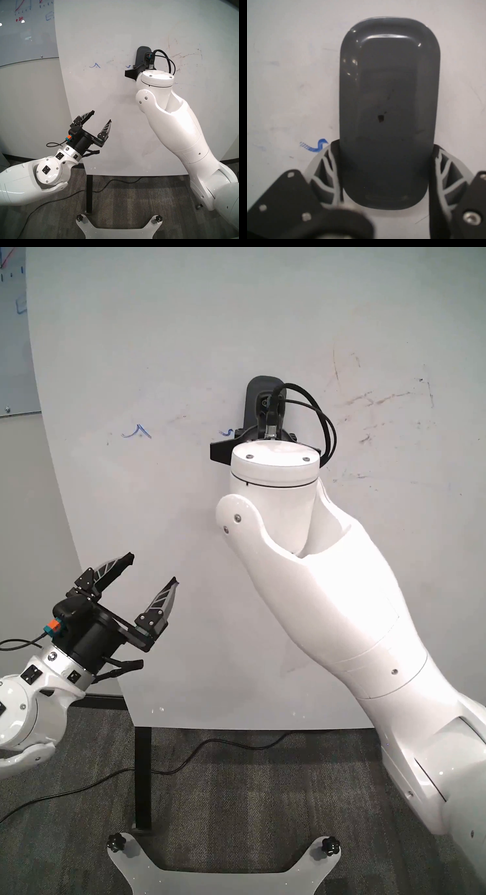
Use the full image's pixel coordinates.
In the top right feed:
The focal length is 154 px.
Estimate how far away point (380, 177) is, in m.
0.098
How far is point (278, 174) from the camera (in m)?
0.120
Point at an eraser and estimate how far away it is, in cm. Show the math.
Position in the image: (388, 109)
Edge pixels: (339, 111), (436, 115)
Span in pixels = sqrt((436 - 339)^2 + (115 - 111)^2) = 97 px
Actual span: about 6.2 cm
Distance = focal length * actual span / span in pixels = 154 * 6.2 / 97 = 9.8 cm
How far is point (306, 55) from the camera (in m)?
0.105
